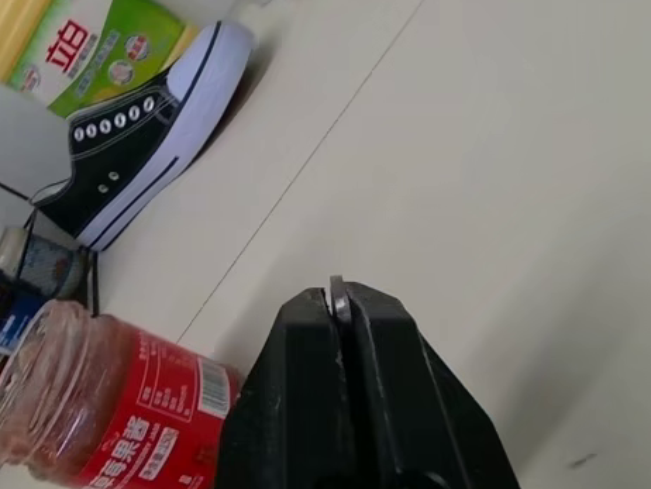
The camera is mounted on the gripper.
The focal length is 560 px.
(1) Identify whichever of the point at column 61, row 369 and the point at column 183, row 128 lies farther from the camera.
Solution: the point at column 183, row 128
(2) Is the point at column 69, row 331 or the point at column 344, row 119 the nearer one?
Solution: the point at column 69, row 331
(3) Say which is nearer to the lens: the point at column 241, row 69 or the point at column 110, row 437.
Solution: the point at column 110, row 437
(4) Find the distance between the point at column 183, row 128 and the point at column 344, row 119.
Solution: approximately 0.169 metres
